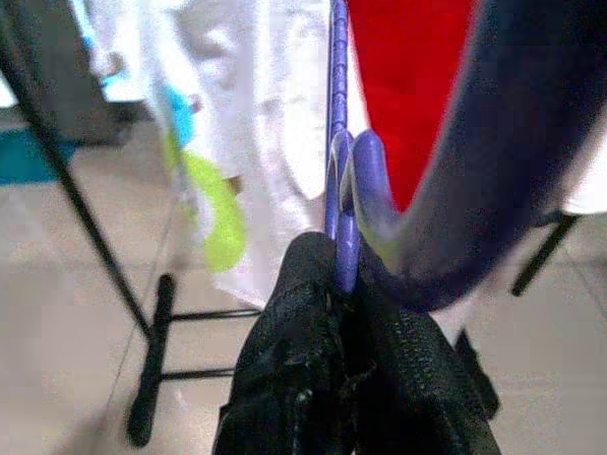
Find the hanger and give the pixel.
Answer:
[339, 185]

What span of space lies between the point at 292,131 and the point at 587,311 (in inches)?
35.47

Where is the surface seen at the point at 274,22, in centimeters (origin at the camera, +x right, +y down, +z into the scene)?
(-2.5, -17.5, 34.9)

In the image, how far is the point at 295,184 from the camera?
43.1cm

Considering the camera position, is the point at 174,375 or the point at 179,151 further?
the point at 174,375

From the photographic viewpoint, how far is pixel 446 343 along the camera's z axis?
0.066 meters

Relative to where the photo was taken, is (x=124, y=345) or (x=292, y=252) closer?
(x=292, y=252)

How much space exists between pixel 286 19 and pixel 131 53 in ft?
0.898

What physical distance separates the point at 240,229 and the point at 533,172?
575mm

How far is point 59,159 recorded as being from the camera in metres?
0.541

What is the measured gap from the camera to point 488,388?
2.689ft

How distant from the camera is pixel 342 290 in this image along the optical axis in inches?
2.91

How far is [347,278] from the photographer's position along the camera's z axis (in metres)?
0.075

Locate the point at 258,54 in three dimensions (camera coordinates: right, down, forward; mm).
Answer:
(-41, -161, 380)

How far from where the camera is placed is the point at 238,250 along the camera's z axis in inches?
25.44

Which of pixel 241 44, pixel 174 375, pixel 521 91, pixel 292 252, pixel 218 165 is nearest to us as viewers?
pixel 521 91

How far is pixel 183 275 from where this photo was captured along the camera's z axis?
40.14 inches
